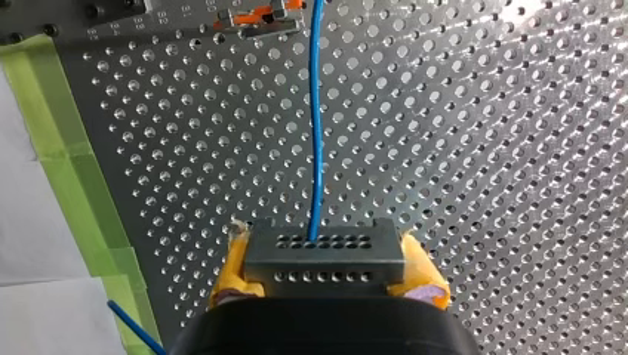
What's farther from the viewpoint: the orange-and-metal fitting at column 255, row 18 or the surface at column 566, row 22?
the surface at column 566, row 22
please estimate depth for the surface at column 188, row 195
(Unit: centimeters) Round it.
40 cm
what depth is the surface at column 74, row 136 at
(Unit: centimeters) Round it.
39 cm
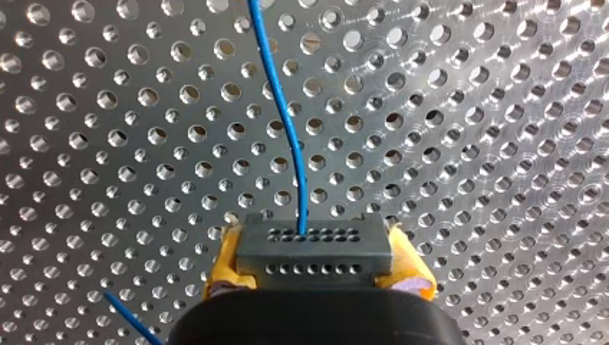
What's farther from the viewpoint: the grey connector at column 312, row 240 or the surface at column 208, row 25?
the surface at column 208, row 25
please estimate depth for the surface at column 418, row 92
(Unit: centimeters) Round it.
21 cm
what depth is the surface at column 391, row 15 at
(Unit: centimeters) Round it.
20 cm
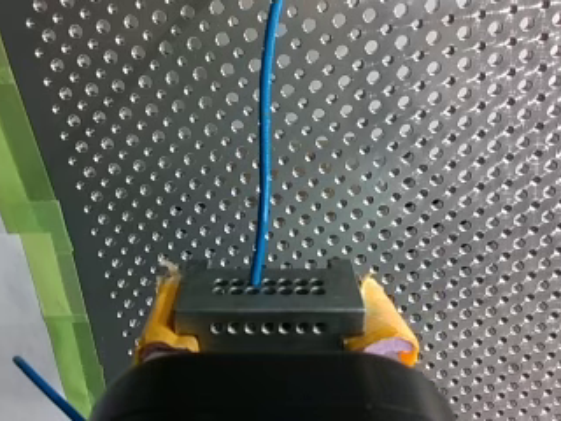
please estimate depth for the surface at column 526, row 114
(Unit: centimeters) Round it.
38 cm
what depth is the surface at column 25, row 167 at
(Unit: centimeters) Round it.
40 cm
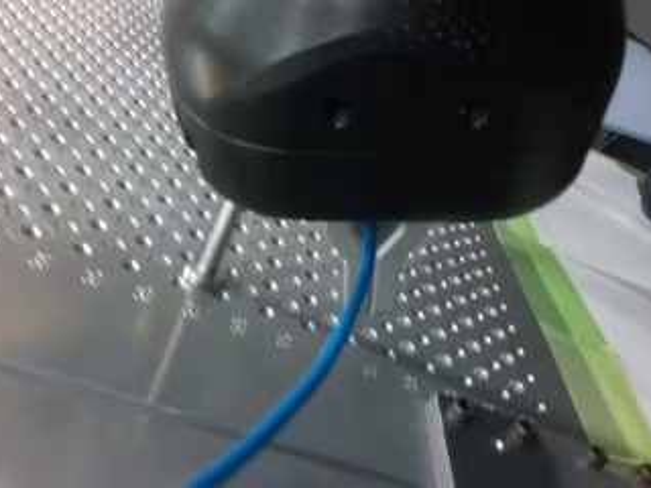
please estimate depth for the surface at column 25, row 123
(Unit: centimeters) Round it.
31 cm
what depth is the surface at column 588, row 371 at
(Unit: centimeters) Round it.
34 cm
